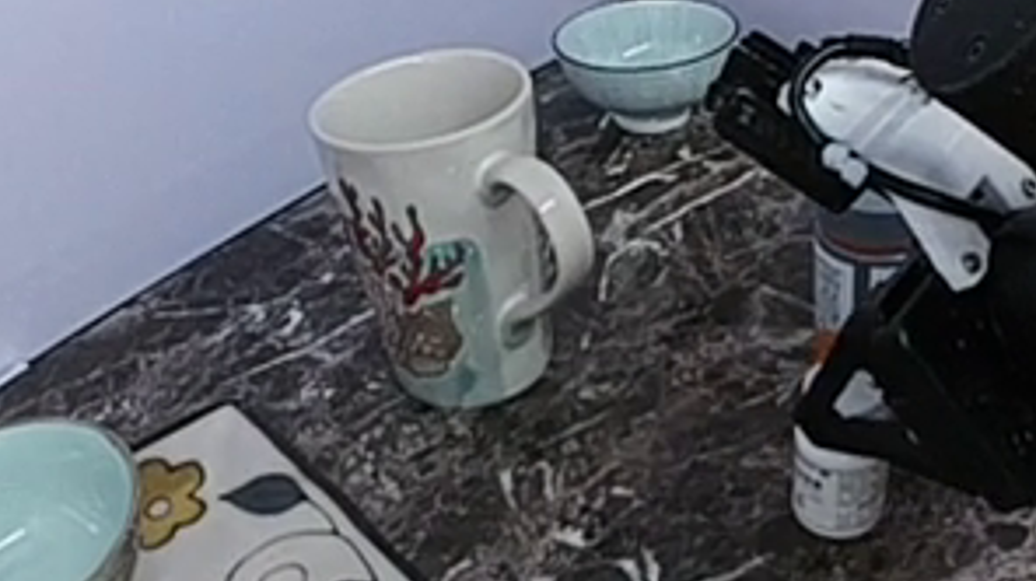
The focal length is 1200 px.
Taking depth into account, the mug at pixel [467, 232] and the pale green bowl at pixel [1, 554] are 23 centimeters apart.
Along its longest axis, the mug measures 15 centimeters.
